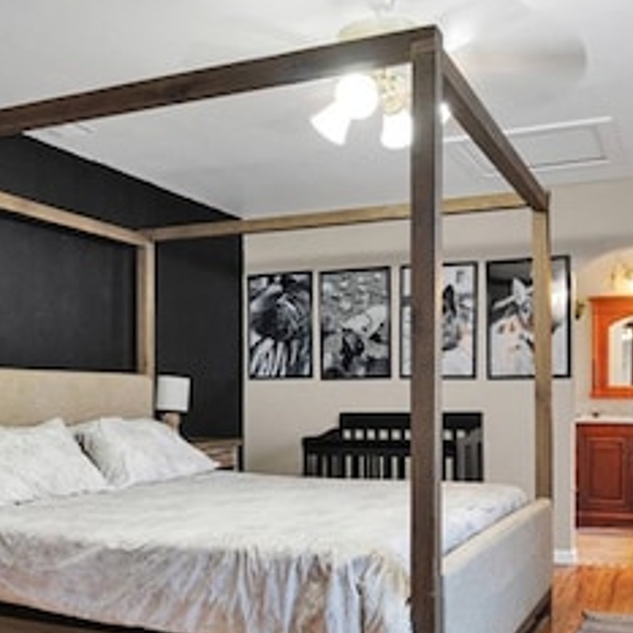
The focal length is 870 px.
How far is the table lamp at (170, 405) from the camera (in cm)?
521.1
